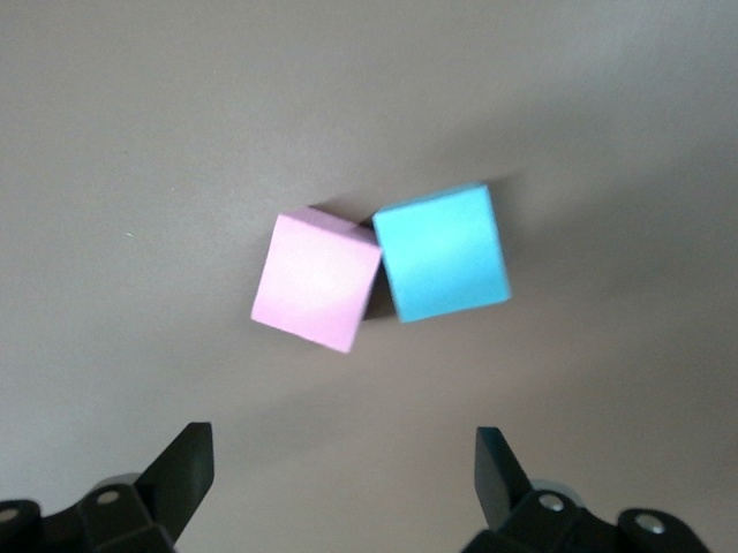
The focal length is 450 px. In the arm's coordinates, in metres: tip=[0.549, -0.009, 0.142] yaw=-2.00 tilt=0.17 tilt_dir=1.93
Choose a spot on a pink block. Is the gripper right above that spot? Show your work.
Pink block: pixel (324, 258)
Going straight down, the gripper lands at: (383, 327)
Error right in the image ≈ -0.024 m
Error up in the image ≈ 0.057 m
Image right, in the arm's axes = (cos(yaw), sin(yaw)) = (cos(-2.00), sin(-2.00)) = (-0.416, -0.909)
Image up, in the arm's axes = (-sin(yaw), cos(yaw)) = (0.909, -0.416)
Move = error right × image right + error up × image up = -0.024 × (-0.416, -0.909) + 0.057 × (0.909, -0.416) = (0.062, -0.002) m
Goal = tip + move = (0.549, -0.009) + (0.062, -0.002) = (0.611, -0.011) m
Distance to move = √(0.062² + (-0.002)²) = 0.062 m
Lined up (within 0.02 m)? 0.062 ≥ 0.02, so no
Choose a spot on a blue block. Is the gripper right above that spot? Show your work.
Blue block: pixel (439, 239)
Going straight down, the gripper lands at: (383, 327)
Error right in the image ≈ 0.037 m
Error up in the image ≈ 0.068 m
Image right, in the arm's axes = (cos(yaw), sin(yaw)) = (cos(-2.00), sin(-2.00)) = (-0.416, -0.909)
Image up, in the arm's axes = (-sin(yaw), cos(yaw)) = (0.909, -0.416)
Move = error right × image right + error up × image up = 0.037 × (-0.416, -0.909) + 0.068 × (0.909, -0.416) = (0.046, -0.062) m
Goal = tip + move = (0.549, -0.009) + (0.046, -0.062) = (0.595, -0.071) m
Distance to move = √(0.046² + (-0.062)²) = 0.077 m
Lined up (within 0.02 m)? 0.077 ≥ 0.02, so no
